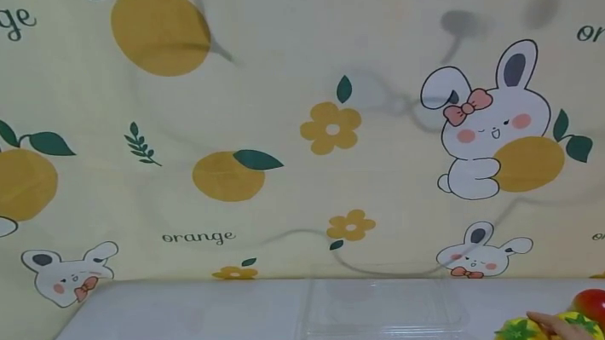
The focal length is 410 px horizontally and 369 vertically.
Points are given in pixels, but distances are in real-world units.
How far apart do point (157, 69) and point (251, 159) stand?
0.144m

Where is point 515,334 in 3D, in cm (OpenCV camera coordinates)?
(23.8, 20.5, 41.8)

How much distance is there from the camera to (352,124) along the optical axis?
469 millimetres

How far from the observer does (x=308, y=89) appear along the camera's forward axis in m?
0.443

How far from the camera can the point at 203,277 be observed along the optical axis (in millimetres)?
677

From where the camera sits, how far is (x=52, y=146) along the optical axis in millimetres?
506

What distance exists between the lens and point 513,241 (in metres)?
0.573

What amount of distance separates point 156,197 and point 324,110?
9.98 inches

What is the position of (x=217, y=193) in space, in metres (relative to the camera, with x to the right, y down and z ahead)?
(-0.106, 0.034, 0.536)

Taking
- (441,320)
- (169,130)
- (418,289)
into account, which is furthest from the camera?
(418,289)

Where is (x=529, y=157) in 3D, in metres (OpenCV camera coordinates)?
(0.278, -0.018, 0.470)

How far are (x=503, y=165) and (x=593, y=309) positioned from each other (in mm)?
261

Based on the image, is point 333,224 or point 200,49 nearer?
point 200,49

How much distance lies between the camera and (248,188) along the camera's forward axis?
534 mm

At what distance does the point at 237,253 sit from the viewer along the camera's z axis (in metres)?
0.632

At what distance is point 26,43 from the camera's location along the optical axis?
43.7cm

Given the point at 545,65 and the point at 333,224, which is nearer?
the point at 545,65

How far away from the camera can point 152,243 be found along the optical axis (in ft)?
2.011

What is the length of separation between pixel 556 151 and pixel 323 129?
0.934ft

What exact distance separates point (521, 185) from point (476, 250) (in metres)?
0.156

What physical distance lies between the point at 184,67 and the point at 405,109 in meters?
0.236

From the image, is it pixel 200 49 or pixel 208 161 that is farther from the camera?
pixel 208 161

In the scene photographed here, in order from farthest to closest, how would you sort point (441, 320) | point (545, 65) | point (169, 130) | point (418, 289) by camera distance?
point (418, 289), point (441, 320), point (169, 130), point (545, 65)
